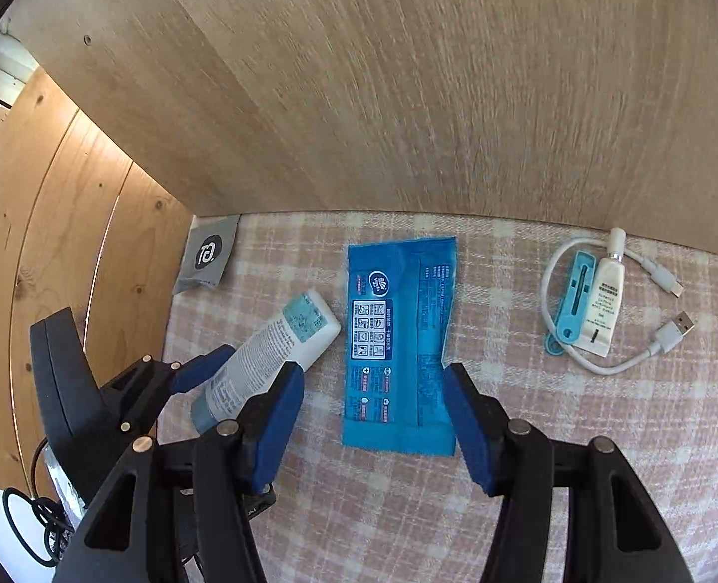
the spot at column 193, row 141 z distance from camera (inches) = 6.4
camera depth of the spot at column 594, row 117 (inches) = 3.0
the spot at column 275, row 240 vs the spot at column 599, row 238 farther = spot at column 275, row 240
range to the spot at column 366, row 139 (inches) = 5.2
the spot at column 293, row 192/the spot at column 311, row 39 closer to camera = spot at column 311, row 39
Euclidean the spot at column 275, row 240–the spot at column 193, row 141 (inches) = 3.7
measured distance the spot at column 599, row 238 to the spot at column 366, row 139 (inches) = 5.2
range the spot at column 311, row 39 to the spot at column 293, row 192 (inches) = 4.4
